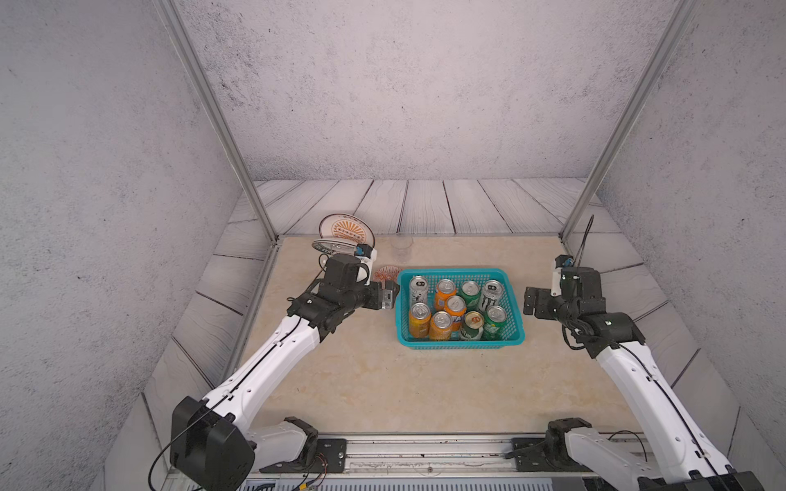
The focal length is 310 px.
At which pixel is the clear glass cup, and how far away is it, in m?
(403, 244), 1.126 m
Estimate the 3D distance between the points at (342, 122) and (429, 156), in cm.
28.8
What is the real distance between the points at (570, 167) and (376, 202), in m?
0.68
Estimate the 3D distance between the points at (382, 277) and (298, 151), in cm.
49.6
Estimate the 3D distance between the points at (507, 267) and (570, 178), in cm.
37.5
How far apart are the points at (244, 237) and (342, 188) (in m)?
0.38
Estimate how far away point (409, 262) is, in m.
1.16
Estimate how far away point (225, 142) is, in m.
0.94
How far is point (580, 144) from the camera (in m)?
0.98
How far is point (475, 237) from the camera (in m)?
1.25
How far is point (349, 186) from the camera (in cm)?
109.6
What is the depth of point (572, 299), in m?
0.58
